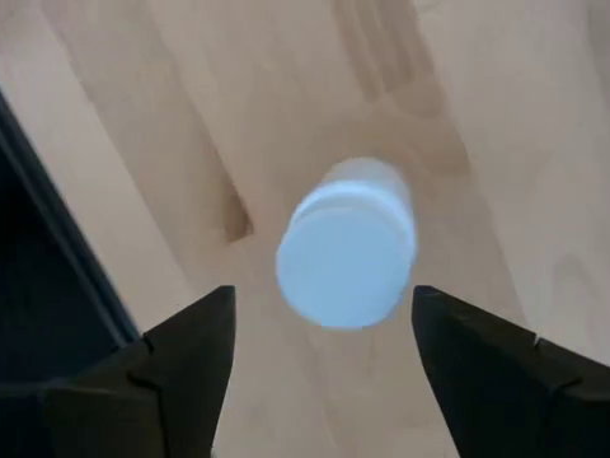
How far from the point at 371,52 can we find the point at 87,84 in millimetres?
127

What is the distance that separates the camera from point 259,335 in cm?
20.4

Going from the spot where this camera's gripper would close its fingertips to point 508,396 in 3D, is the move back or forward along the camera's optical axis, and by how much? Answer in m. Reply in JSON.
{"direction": "back", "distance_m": 0.041}

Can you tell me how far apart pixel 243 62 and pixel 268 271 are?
3.59 inches

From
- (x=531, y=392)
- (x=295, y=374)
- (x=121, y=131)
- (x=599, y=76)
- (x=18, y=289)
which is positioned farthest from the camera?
(x=18, y=289)

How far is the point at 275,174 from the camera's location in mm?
176

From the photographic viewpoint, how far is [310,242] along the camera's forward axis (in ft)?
0.347

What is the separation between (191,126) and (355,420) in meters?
0.163

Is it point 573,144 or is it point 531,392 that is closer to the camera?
point 531,392

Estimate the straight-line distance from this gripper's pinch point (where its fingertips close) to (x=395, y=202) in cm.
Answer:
3.2

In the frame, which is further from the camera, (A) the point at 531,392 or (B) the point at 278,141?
(B) the point at 278,141

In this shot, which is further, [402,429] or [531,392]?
[402,429]

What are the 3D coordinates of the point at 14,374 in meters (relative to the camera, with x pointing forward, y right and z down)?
(0.495, -0.368, 0.184)

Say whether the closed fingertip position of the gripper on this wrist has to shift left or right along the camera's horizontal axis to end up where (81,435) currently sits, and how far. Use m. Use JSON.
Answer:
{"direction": "left", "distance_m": 0.027}

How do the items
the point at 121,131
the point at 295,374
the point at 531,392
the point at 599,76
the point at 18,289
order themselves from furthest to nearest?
the point at 18,289 → the point at 295,374 → the point at 121,131 → the point at 599,76 → the point at 531,392

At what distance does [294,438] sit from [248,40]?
0.198 m

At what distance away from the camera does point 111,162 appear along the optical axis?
19.0 centimetres

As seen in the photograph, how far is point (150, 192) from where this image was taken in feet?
0.628

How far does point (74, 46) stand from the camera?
0.176 m

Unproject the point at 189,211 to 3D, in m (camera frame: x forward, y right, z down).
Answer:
(0.190, -0.054, -0.008)

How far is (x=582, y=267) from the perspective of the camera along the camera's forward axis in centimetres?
16.3

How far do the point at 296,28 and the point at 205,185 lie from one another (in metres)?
0.076

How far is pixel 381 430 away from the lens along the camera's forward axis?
207 mm

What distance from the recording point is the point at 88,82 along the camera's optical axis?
180mm

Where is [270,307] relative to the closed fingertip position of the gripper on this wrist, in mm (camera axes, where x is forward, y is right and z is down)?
(88, -22, 19)

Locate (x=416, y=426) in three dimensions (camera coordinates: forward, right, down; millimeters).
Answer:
(202, 54, 96)

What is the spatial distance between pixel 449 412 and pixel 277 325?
0.395 ft
